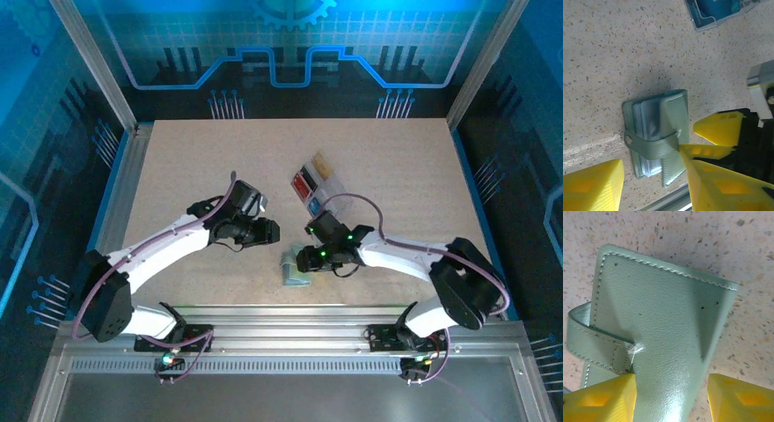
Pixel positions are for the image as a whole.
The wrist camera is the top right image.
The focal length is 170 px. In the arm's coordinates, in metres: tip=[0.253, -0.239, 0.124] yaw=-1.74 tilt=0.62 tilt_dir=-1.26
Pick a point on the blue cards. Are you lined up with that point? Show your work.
Blue cards: pixel (717, 9)
Where the gripper would land if lowered straight down: (600, 118)
Error right in the picture ≈ 0.136 m
Error up in the picture ≈ 0.125 m
Picture right, in the arm's axes = (cos(yaw), sin(yaw)) = (cos(-1.74), sin(-1.74)) = (-0.168, -0.986)
Picture up, in the arm's axes = (-sin(yaw), cos(yaw)) = (0.986, -0.168)
Move = error right * picture right + error up * picture up = 0.136 * (-0.168, -0.986) + 0.125 * (0.986, -0.168) = (0.100, -0.155) m
New position = tip + move = (0.253, -0.239) + (0.100, -0.155) = (0.353, -0.394) m
Distance to move = sqrt(0.100^2 + (-0.155)^2) = 0.184 m
Lined up (within 0.02 m)? 0.184 >= 0.02, so no
